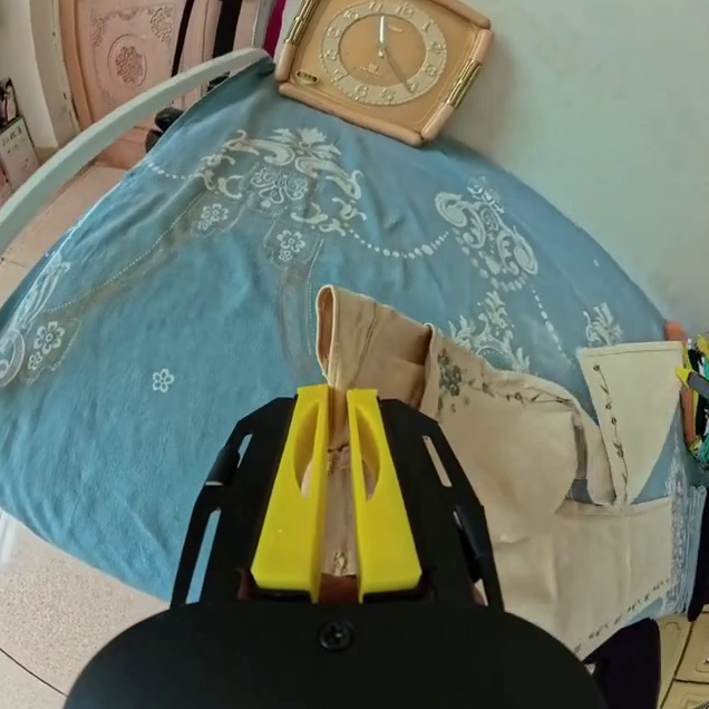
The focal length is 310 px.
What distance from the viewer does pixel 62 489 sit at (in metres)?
0.18

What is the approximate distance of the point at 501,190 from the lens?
60.4cm

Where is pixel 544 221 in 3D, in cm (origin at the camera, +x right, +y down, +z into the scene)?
(42.8, -31.3, 61.7)

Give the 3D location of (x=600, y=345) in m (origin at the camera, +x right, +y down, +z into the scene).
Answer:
(0.486, -0.036, 0.519)

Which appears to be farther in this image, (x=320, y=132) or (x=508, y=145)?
(x=508, y=145)

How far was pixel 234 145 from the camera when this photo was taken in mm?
415

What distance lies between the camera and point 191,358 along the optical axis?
0.27 meters

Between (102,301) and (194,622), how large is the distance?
0.34 m

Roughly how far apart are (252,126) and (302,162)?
13.0 cm

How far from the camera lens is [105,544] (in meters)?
0.18

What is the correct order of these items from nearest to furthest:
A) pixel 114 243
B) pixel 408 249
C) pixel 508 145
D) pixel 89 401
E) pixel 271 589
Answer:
pixel 271 589, pixel 89 401, pixel 114 243, pixel 408 249, pixel 508 145

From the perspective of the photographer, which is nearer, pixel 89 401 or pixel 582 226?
pixel 89 401

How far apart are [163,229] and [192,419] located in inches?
9.25

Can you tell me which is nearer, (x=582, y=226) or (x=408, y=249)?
(x=408, y=249)

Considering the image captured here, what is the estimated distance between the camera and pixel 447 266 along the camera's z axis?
0.44m

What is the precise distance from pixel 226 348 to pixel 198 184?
250mm

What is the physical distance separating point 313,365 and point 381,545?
0.25 meters

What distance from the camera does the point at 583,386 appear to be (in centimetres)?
44.9

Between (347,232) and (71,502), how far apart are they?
16.89 inches

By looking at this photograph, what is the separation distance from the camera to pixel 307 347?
1.035 feet

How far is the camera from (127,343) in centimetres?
25.8

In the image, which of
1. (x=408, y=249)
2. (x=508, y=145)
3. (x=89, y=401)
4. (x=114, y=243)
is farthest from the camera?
(x=508, y=145)

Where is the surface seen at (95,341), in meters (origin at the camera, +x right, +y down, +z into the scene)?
(-0.254, -0.022, 0.247)
